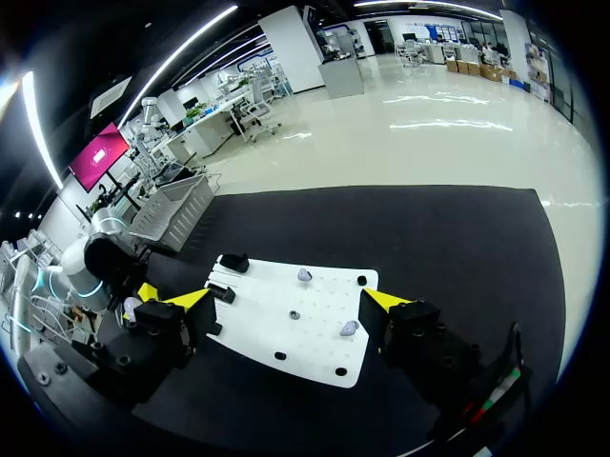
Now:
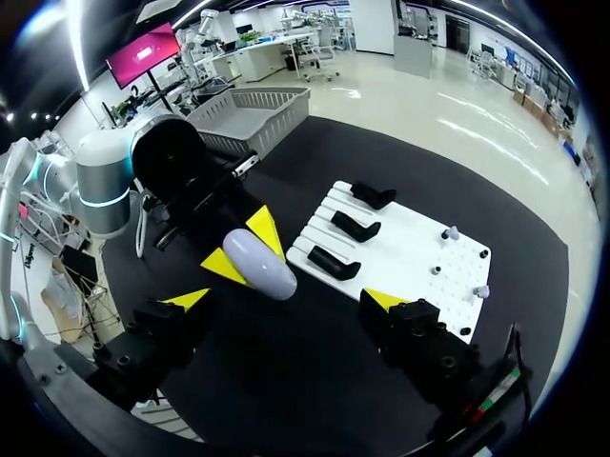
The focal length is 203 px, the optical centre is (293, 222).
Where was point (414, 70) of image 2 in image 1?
[348, 92]
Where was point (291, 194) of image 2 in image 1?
[193, 274]
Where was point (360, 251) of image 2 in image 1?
[230, 311]
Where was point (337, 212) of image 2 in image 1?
[210, 284]
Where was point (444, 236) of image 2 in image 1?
[304, 278]
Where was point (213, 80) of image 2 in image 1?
[169, 166]
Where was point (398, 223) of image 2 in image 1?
[261, 278]
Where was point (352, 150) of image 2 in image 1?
[236, 221]
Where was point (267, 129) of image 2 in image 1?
[174, 225]
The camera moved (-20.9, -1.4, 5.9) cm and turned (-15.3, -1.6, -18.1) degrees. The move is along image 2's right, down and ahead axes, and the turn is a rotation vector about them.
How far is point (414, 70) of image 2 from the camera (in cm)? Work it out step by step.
Match in image 1: (348, 92)
Lens distortion: too large to triangulate
Depth by eye ≈ 234.2 cm
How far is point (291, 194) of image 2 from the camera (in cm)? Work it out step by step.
Match in image 1: (193, 274)
Lens distortion: too large to triangulate
Depth by eye ≈ 34.4 cm
